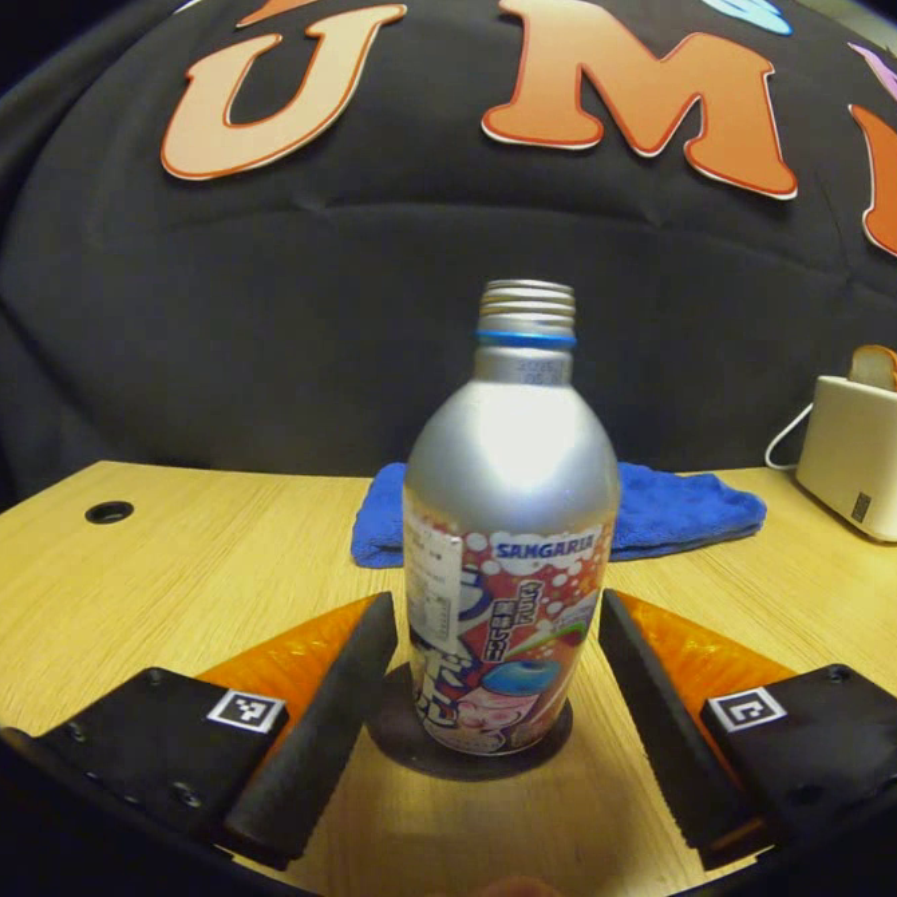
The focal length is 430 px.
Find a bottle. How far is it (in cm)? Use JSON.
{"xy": [516, 466], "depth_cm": 9.2}
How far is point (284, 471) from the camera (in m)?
0.404
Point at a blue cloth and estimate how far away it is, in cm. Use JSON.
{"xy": [682, 510], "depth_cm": 29.5}
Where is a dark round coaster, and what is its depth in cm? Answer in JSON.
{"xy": [402, 738], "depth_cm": 11.7}
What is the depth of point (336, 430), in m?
0.392
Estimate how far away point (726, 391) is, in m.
0.419
